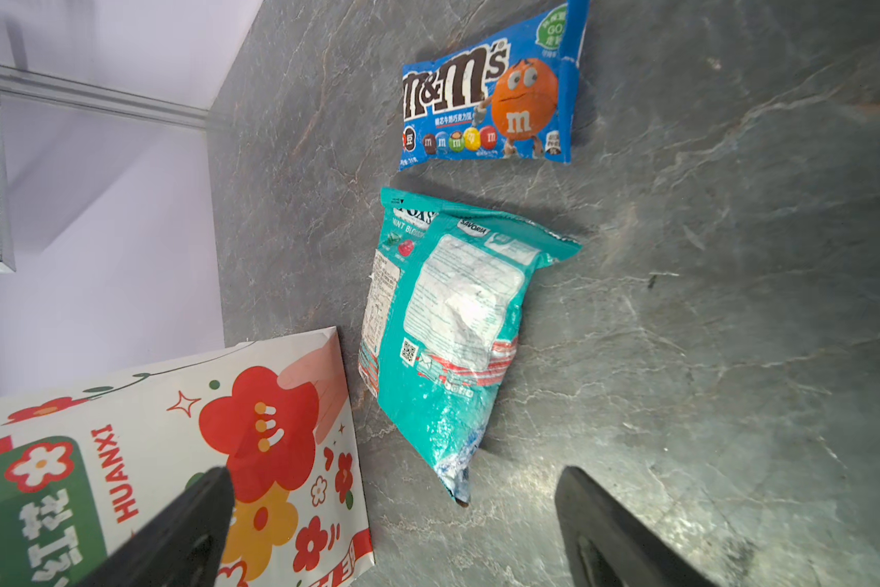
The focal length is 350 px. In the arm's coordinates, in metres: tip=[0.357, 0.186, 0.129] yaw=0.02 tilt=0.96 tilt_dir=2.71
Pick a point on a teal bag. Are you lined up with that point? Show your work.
Teal bag: pixel (451, 333)
Going straight down, the gripper lands at: (582, 382)
Error right in the picture ≈ -0.050 m
Error up in the picture ≈ 0.020 m
Picture right, in the arm's axes = (cos(yaw), sin(yaw)) = (cos(0.02), sin(0.02)) = (1.000, 0.020)
Picture up, in the arm's axes = (-sin(yaw), cos(yaw)) = (-0.020, 1.000)
Move = error right · picture right + error up · picture up = -0.050 · (1.000, 0.020) + 0.020 · (-0.020, 1.000) = (-0.050, 0.019) m
New position = tip + move = (0.357, 0.186) + (-0.050, 0.019) = (0.307, 0.205) m
Distance to move = √((-0.050)² + 0.019²) = 0.053 m
Lined up (within 0.02 m)? 0.053 ≥ 0.02, so no
